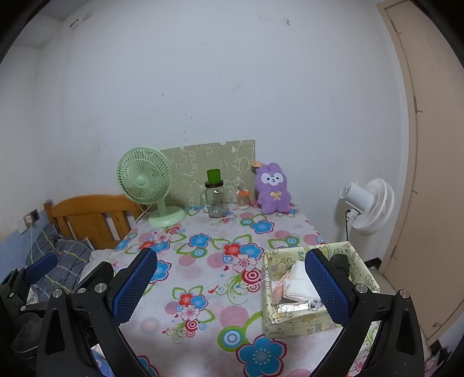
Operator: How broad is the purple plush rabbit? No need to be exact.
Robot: ~12 cm
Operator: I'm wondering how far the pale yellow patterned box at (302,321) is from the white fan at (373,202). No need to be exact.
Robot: ~70 cm
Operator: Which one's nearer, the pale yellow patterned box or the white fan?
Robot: The pale yellow patterned box
